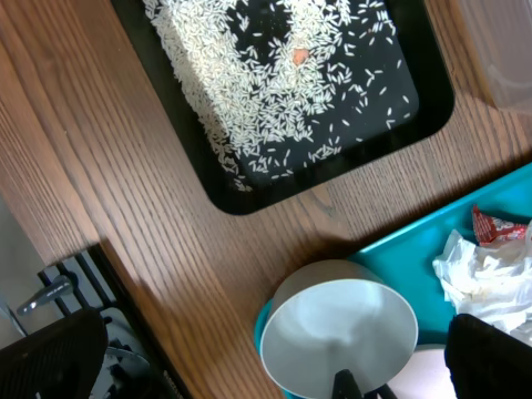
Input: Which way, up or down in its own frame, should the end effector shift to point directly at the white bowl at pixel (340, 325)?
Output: Down
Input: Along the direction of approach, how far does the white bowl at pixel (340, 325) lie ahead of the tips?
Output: 17.0 centimetres
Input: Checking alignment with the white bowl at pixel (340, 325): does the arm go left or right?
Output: Right
